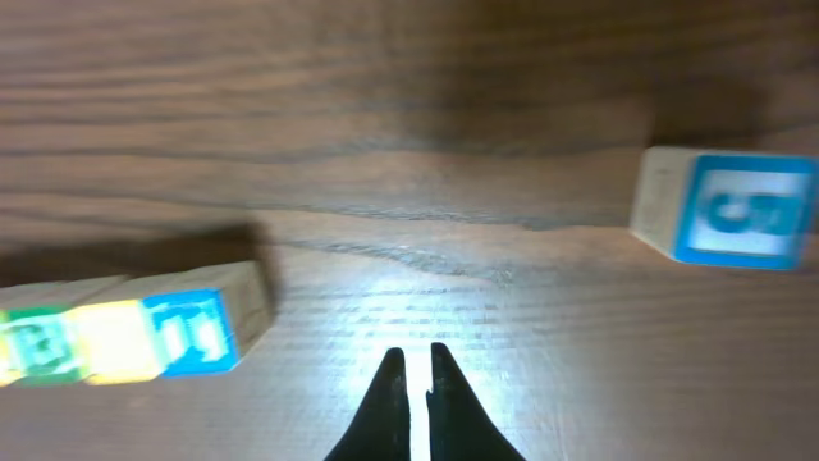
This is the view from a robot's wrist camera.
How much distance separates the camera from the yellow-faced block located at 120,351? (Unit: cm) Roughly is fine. 15
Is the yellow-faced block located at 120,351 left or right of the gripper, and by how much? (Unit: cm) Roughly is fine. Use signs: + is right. -10
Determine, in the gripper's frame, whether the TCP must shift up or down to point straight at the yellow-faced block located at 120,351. down
